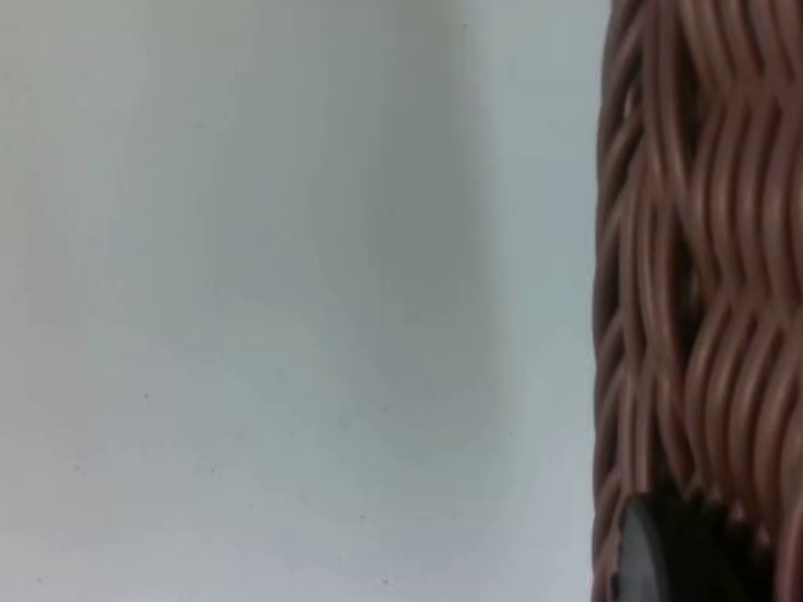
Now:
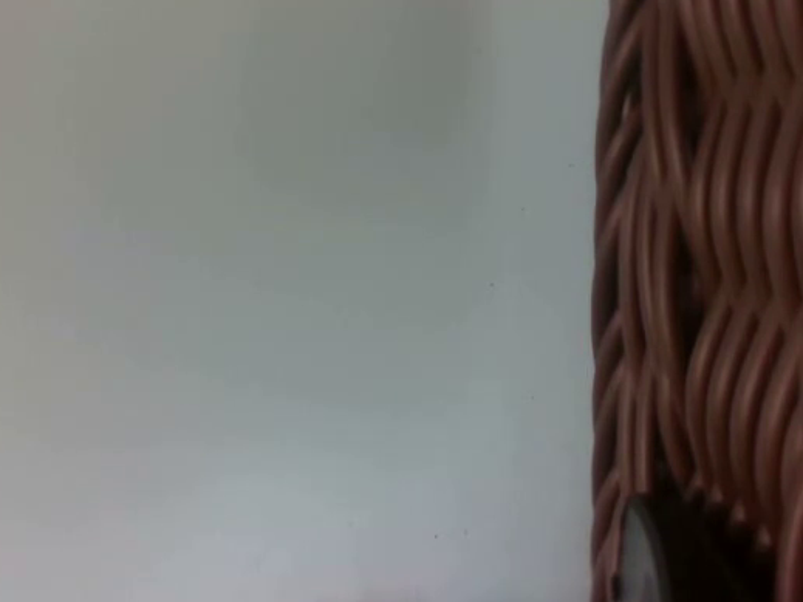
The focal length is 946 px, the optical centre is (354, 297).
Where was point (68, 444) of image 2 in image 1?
out of view
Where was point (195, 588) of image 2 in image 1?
out of view
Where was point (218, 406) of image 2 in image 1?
out of view
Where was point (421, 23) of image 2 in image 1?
out of view
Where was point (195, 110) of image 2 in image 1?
out of view
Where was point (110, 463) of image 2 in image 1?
out of view
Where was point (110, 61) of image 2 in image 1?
out of view
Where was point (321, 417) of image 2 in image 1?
out of view
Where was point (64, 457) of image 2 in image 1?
out of view
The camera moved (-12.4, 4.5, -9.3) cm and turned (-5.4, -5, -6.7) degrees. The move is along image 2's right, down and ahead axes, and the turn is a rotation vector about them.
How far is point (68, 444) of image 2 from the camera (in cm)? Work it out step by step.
Match in image 1: out of view, so can't triangulate
Estimated depth ≈ 31.1 cm
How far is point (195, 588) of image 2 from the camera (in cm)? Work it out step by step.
Match in image 1: out of view, so can't triangulate
Estimated depth ≈ 33.3 cm
